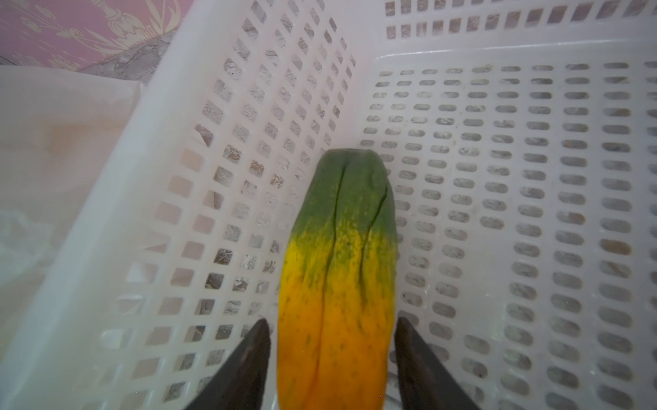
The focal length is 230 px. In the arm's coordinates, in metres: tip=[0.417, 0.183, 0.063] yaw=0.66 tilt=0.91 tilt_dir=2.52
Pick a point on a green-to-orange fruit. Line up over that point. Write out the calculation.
Green-to-orange fruit: at (341, 248)
Where the gripper would land: (327, 331)
Error right in the image ≈ 0.008 m
Error up in the image ≈ 0.030 m
Image right, in the arm's axes = (cos(yaw), sin(yaw)) = (cos(0.66), sin(0.66)) = (0.790, 0.613)
Image up, in the arm's axes = (-sin(yaw), cos(yaw)) = (-0.613, 0.790)
Move = error right * image right + error up * image up = 0.008 * (0.790, 0.613) + 0.030 * (-0.613, 0.790) = (-0.012, 0.029) m
Goal = tip + move = (0.417, 0.183) + (-0.012, 0.029) = (0.405, 0.212) m
Distance to move = sqrt((-0.012)^2 + 0.029^2) = 0.031 m
Lined up already (within 0.02 m)? 0.031 >= 0.02, so no
